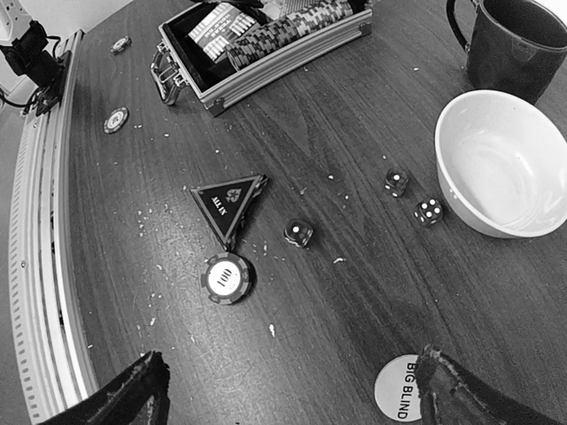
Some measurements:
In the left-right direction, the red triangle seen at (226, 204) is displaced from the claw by 0.051 m left.
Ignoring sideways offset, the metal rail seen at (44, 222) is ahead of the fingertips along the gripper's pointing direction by 0.203 m.
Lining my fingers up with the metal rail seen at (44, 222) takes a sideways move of 0.314 m left.
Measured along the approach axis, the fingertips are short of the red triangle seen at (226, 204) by 0.155 m.
